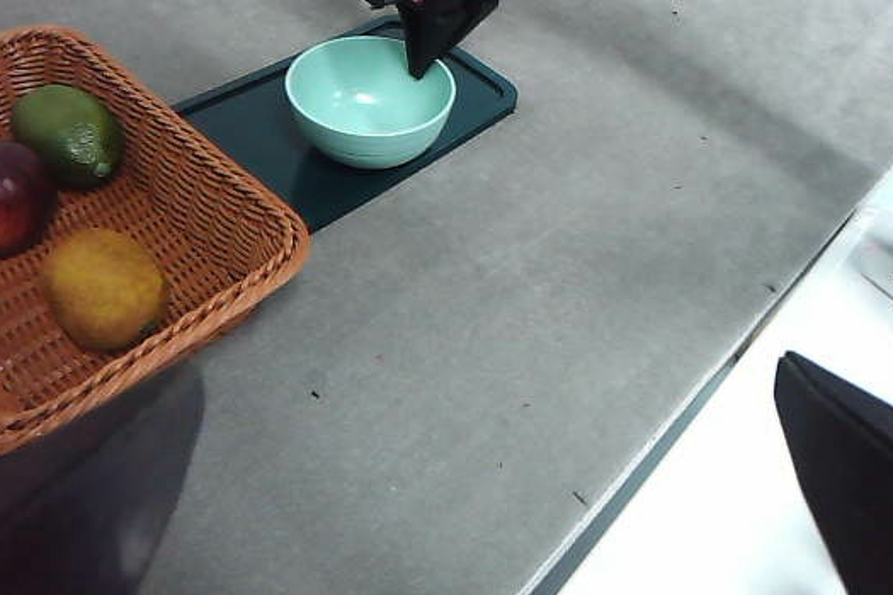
(1) What's the physical length of the green fruit located at 58,121 (inches)? Use a full sentence.
Solution: A ruler laid along the green fruit located at 58,121 would read about 3 in.
(2) What's the minimum gripper opening that fits around the green fruit located at 58,121 (inches)? Use a full sentence.
Solution: Edge to edge, the green fruit located at 58,121 spans 2 in.
(3) In the actual world, the green fruit located at 58,121 is how far from the dark tray located at 244,114 (inches)? Use a full sentence.
Solution: The 3D distance between the green fruit located at 58,121 and the dark tray located at 244,114 comes to 5 in.
